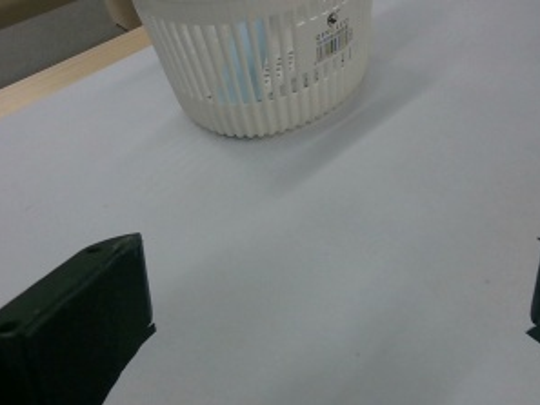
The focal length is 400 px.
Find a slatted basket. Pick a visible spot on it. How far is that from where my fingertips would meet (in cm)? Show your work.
Where the fingertips would meet: pixel (342, 244), depth ≈ 11.4 cm
Slatted basket: pixel (260, 62), depth ≈ 22.4 cm
Forward = object depth − fingertip depth = 22.4 − 11.4 = 11.0 cm
Right of the fingertips ≈ -3.7 cm
Down from the fingertips ≈ -9.6 cm
Distance = √(forward² + right² + down²) = √(11.0² + (-3.7)² + (-9.6)²) = 15.1 cm
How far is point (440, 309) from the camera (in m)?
0.187
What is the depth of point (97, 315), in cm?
7.0
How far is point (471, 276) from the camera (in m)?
0.197
